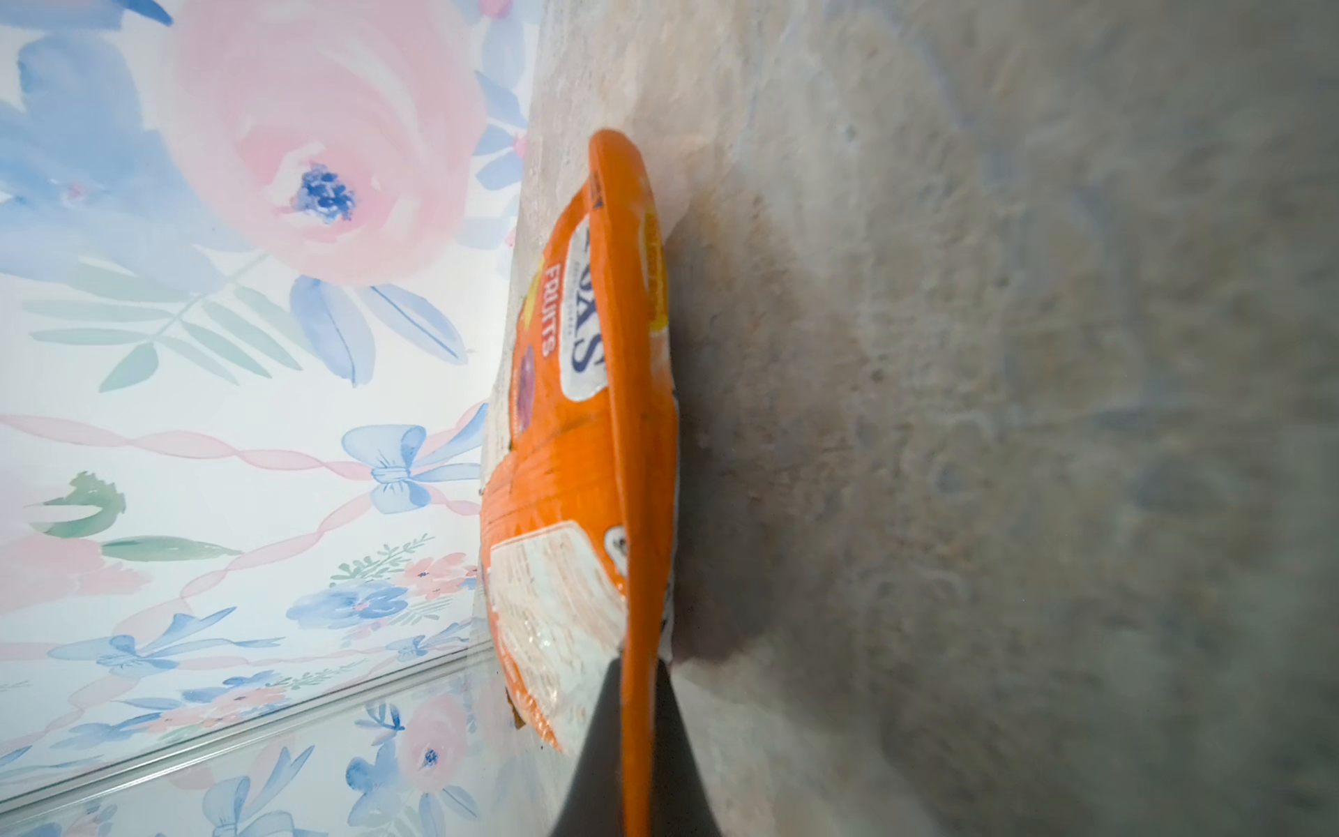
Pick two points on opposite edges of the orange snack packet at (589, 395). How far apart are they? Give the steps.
True span ≈ 12.6 cm
Edge pixels: (557, 748), (613, 132)
Span in pixels = sqrt((613 - 557)^2 + (748 - 132)^2) = 619 px
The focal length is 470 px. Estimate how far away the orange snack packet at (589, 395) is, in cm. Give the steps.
Depth = focal length * true span / span in pixels = 470 * 12.6 / 619 = 9.6 cm
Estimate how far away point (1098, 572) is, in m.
0.047
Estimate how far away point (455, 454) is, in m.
0.433
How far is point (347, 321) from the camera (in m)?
0.290
